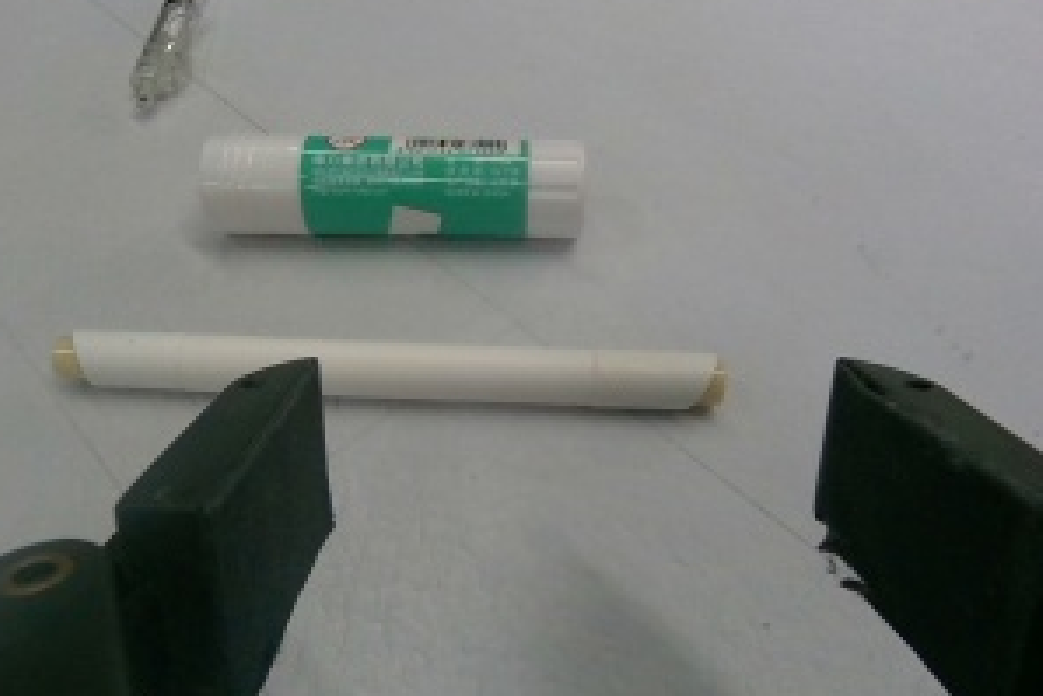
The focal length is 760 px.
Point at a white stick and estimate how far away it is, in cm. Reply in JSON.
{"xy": [390, 368], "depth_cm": 16.8}
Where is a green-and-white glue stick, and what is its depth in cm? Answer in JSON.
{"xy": [393, 187], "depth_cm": 19.1}
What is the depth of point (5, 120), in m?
0.244
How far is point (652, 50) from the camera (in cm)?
27.3
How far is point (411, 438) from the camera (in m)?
0.168
